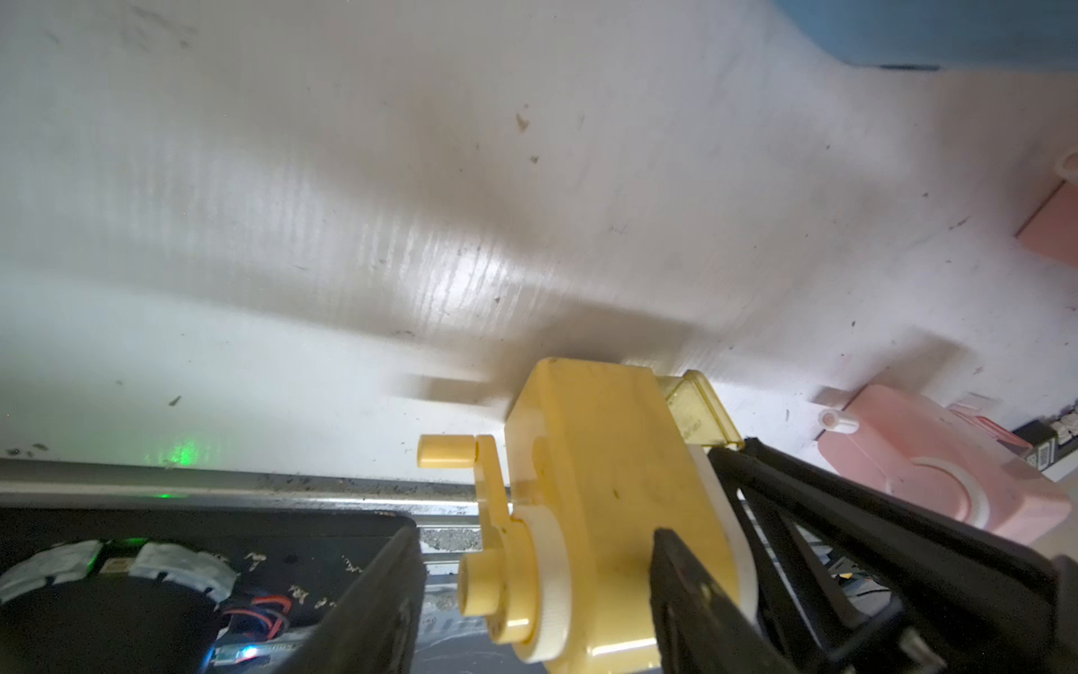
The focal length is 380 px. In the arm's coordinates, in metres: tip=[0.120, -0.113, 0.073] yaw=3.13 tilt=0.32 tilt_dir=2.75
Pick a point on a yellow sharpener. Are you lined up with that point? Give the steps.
Yellow sharpener: at (606, 496)
Where the gripper would land: (537, 549)
Error right in the picture ≈ 0.022 m
Error up in the picture ≈ 0.002 m
Picture right, in the arm's axes = (cos(yaw), sin(yaw)) = (cos(3.13), sin(3.13)) = (-1.000, 0.012)
Picture up, in the arm's axes = (-sin(yaw), cos(yaw)) = (-0.012, -1.000)
Move = error right * picture right + error up * picture up = 0.022 * (-1.000, 0.012) + 0.002 * (-0.012, -1.000) = (-0.022, -0.002) m
Goal = tip + move = (0.120, -0.113) + (-0.022, -0.002) = (0.098, -0.115) m
Distance to move = sqrt((-0.022)^2 + (-0.002)^2) = 0.022 m
Lined up (within 0.02 m)? 0.022 >= 0.02, so no
